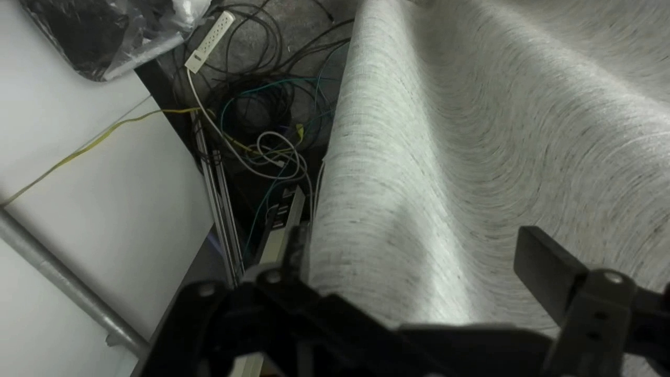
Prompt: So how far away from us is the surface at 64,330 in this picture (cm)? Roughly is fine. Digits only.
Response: 87

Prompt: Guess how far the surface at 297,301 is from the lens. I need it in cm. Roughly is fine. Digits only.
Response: 10

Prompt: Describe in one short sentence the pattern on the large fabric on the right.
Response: The fabric is pale grey with fine, darker flecked streaks running across it.

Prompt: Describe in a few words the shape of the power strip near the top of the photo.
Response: Long, narrow rectangular bar

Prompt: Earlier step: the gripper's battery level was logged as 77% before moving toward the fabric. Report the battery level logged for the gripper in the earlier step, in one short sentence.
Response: The gripper's battery level was logged as 77%.

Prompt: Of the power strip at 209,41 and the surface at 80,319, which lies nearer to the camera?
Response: surface at 80,319

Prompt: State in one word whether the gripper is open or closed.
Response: Open

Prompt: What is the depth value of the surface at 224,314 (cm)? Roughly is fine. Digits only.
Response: 11

